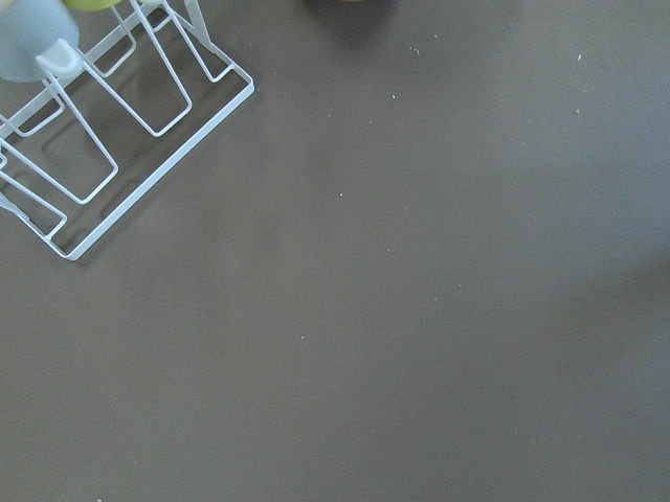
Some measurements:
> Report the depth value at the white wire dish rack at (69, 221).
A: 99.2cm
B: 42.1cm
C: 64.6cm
B: 42.1cm
